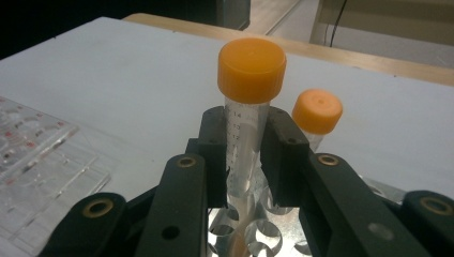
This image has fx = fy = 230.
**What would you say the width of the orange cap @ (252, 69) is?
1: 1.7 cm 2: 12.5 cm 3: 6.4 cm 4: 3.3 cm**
1

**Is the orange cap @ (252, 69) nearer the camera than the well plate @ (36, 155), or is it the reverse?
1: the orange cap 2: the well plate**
1

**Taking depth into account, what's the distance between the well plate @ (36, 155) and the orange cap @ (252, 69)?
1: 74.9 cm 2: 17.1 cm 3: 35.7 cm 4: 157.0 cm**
2

